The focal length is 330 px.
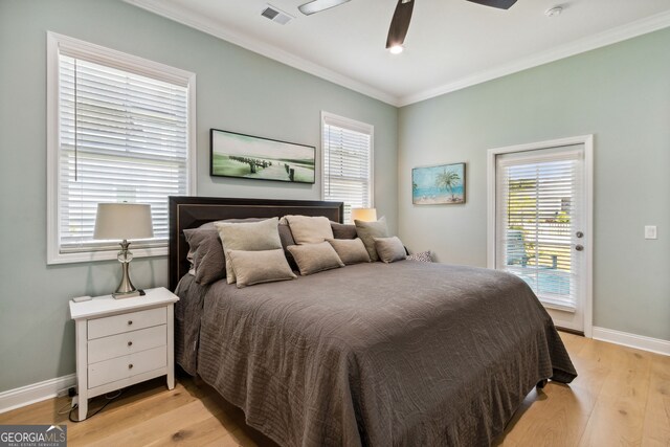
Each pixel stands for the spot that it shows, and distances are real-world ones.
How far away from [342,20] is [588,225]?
3.03 meters

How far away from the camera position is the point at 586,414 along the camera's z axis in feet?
6.50

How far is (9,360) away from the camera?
6.76 ft

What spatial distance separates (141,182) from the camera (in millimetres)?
2582

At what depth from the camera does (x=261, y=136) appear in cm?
328

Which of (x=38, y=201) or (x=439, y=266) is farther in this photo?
(x=439, y=266)

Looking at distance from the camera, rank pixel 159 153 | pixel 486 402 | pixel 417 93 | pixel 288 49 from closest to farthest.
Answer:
1. pixel 486 402
2. pixel 159 153
3. pixel 288 49
4. pixel 417 93

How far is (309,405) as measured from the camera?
126 cm

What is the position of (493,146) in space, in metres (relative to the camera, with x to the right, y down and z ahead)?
(1.89, -0.92, 3.89)

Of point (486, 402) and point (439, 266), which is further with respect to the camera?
point (439, 266)

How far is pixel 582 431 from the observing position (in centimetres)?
182

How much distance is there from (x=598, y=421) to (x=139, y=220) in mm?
3076

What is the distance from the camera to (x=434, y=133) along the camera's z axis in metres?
4.43

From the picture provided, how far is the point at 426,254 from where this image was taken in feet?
14.3

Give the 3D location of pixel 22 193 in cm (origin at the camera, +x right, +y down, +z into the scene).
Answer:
(-199, -19, 208)

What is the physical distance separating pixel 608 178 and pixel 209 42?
390 centimetres

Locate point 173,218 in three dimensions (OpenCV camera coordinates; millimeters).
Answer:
(-1316, -43, 2660)

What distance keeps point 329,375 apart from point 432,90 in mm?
4169

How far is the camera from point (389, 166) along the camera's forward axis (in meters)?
4.76

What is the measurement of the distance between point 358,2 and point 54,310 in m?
3.15

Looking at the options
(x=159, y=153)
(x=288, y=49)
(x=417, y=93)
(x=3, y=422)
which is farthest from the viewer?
(x=417, y=93)

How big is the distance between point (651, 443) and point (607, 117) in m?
2.73

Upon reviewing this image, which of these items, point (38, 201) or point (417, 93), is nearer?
point (38, 201)
